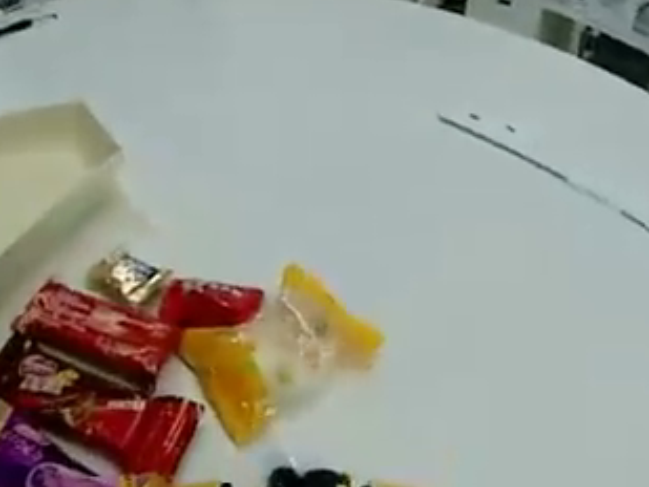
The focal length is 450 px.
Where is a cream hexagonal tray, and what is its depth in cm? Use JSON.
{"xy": [26, 175], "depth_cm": 27.7}
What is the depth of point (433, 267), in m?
0.225
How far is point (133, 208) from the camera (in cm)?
25.5
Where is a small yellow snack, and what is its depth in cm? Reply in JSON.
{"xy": [259, 366], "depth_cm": 16.6}
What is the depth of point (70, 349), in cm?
16.9
